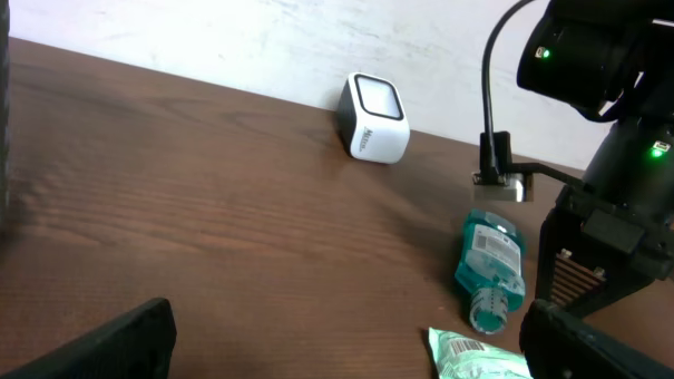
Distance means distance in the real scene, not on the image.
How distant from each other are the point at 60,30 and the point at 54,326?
0.43 metres

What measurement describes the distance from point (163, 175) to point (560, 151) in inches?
32.49

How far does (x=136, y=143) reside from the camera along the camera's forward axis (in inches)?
15.03

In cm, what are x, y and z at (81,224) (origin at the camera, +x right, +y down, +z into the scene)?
(-19.6, 2.7, 28.1)

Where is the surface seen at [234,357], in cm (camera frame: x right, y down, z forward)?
(-6.8, 11.1, 23.9)

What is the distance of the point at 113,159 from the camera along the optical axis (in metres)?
0.35

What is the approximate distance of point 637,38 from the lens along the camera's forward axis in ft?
0.71

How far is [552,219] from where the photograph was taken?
239 millimetres

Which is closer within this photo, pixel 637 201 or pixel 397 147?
pixel 637 201

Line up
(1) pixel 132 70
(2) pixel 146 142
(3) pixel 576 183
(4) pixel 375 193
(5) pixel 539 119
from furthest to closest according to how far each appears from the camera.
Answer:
(5) pixel 539 119 → (1) pixel 132 70 → (4) pixel 375 193 → (2) pixel 146 142 → (3) pixel 576 183

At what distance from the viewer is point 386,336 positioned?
0.29 metres

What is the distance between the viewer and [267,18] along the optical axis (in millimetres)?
520

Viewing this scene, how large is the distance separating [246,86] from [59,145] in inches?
11.22

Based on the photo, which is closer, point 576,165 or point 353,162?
point 353,162

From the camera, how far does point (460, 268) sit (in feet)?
1.17

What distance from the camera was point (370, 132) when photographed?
0.49 metres

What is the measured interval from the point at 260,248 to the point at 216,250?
3.8 centimetres

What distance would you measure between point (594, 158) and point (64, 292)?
36.1 centimetres

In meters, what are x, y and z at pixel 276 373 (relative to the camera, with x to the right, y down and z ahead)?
(-0.040, 0.123, 0.240)

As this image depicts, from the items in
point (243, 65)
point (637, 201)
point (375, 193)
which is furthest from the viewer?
point (243, 65)

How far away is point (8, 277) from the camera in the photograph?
232 millimetres

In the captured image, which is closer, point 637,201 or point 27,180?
point 637,201

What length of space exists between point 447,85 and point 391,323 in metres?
0.48
